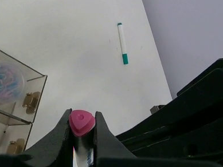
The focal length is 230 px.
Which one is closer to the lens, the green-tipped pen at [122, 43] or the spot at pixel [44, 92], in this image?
spot at pixel [44, 92]

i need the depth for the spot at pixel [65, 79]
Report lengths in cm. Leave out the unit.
46.0

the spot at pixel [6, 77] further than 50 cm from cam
no

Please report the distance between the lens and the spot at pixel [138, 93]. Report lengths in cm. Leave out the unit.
70.2

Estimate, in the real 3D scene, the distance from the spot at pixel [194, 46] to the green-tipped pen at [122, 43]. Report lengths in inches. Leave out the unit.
12.4

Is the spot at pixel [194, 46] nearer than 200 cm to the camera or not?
yes

